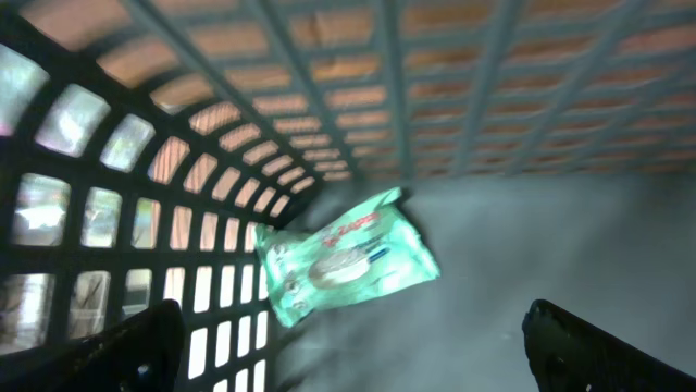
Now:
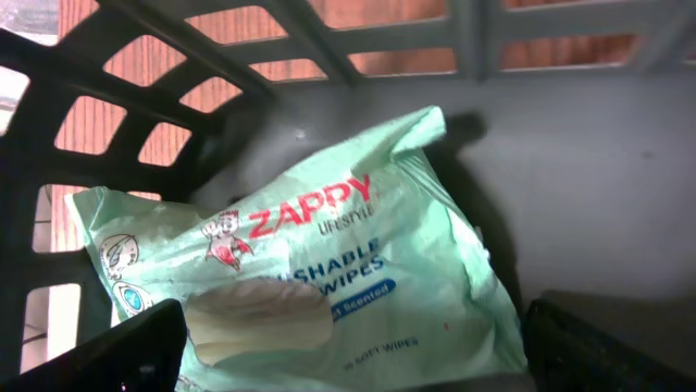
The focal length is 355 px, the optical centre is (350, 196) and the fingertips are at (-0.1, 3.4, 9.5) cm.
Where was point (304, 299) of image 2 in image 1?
[358, 256]
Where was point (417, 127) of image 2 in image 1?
[390, 195]
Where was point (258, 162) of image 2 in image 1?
[315, 211]
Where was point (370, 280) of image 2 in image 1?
[380, 248]
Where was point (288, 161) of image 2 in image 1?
[331, 210]
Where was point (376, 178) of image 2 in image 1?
[380, 212]
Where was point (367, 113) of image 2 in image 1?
[366, 189]
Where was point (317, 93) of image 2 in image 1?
[342, 182]
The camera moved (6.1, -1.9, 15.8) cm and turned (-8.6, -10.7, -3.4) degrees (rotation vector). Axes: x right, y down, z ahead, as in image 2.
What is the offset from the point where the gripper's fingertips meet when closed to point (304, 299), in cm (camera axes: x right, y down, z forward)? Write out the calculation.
Same point in image 1: (358, 256)
Lens distortion: small
Corrected for the turn = (358, 256) rotated by (8.6, 10.7, 3.4) degrees = (423, 205)
Parallax in x = 423 - 304 = 119 px
Pixels from centre = 423 - 350 = 73 px
Depth = (focal length * move right - pixels from centre * move ahead) / parallax = (355 * 6.1 - 73 * 15.8) / 119 = (2165.5 - 1153.4) / 119 = 1012.1 / 119 = 8.5 cm
Right of the camera = (x - centre x) * depth / focal length = (304 - 350) * 8.5 / 355 = -1.1 cm
Down from the camera = (y - centre y) * depth / focal length = (299 - 196) * 8.5 / 355 = 2.5 cm
From the fingertips = (right, down, depth) - fingertips = (-1.1, 2.5, 8.5) - (-0.1, 3.4, 9.5) = (-1.0, -0.9, -1.0) cm
Between the fingers? maybe
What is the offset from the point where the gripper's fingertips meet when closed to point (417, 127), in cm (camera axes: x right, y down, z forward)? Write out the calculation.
Same point in image 1: (390, 195)
Lens distortion: small
Corrected for the turn = (390, 195) rotated by (8.6, 10.7, 3.4) degrees = (462, 145)
Parallax in x = 462 - 417 = 45 px
Pixels from centre = 462 - 350 = 112 px
Depth = (focal length * move right - pixels from centre * move ahead) / parallax = (355 * 6.1 - 112 * 15.8) / 45 = (2165.5 - 1769.6) / 45 = 395.9 / 45 = 8.8 cm
Right of the camera = (x - centre x) * depth / focal length = (417 - 350) * 8.8 / 355 = 1.7 cm
Down from the camera = (y - centre y) * depth / focal length = (127 - 196) * 8.8 / 355 = -1.7 cm
From the fingertips = (right, down, depth) - fingertips = (1.7, -1.7, 8.8) - (-0.1, 3.4, 9.5) = (1.8, -5.1, -0.7) cm
Between the fingers? no
